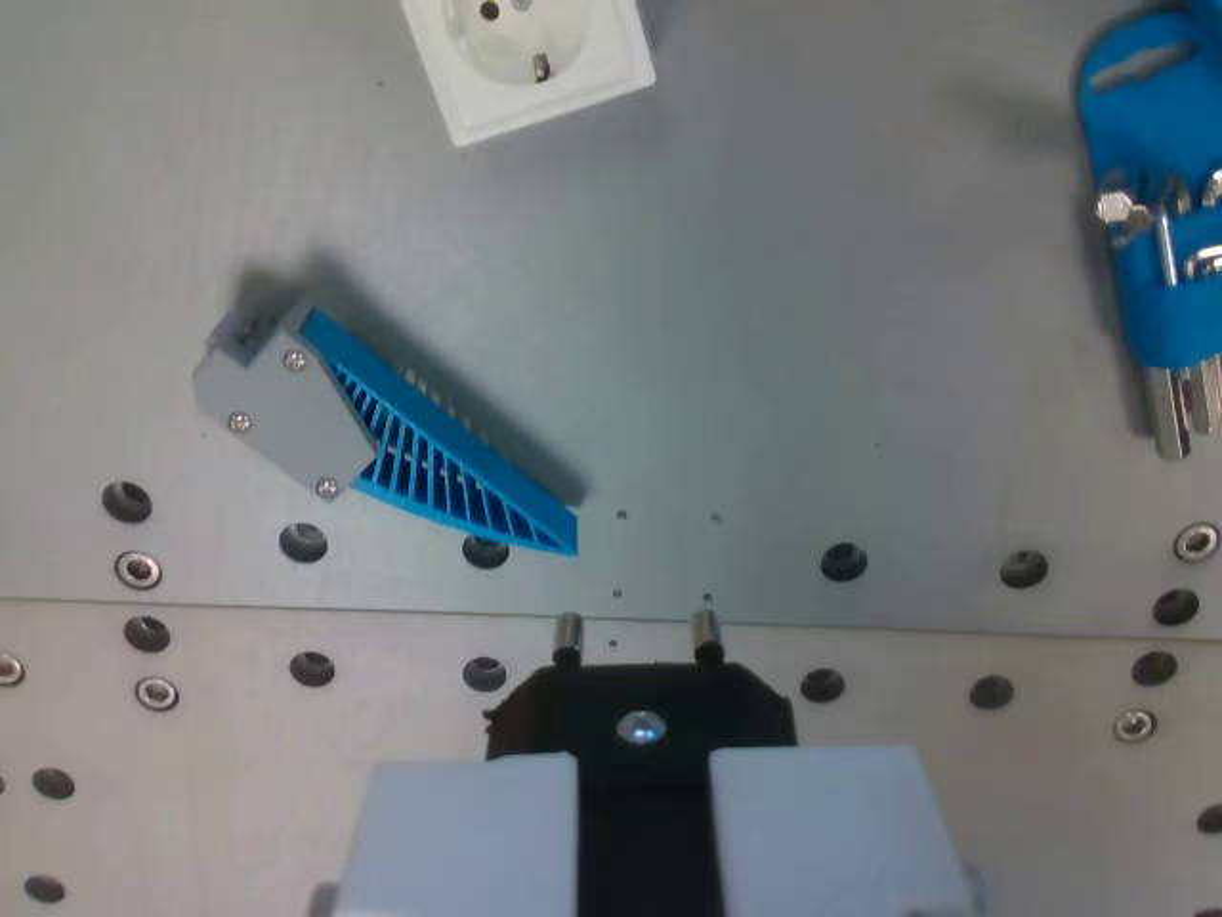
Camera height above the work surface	38.2 centimetres
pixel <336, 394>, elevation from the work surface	4.0 centimetres
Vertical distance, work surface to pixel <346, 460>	4.0 centimetres
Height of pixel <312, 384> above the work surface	4.1 centimetres
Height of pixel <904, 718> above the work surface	0.0 centimetres
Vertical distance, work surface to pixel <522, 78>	4.7 centimetres
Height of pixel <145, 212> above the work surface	0.0 centimetres
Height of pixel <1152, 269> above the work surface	2.1 centimetres
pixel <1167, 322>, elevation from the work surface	2.3 centimetres
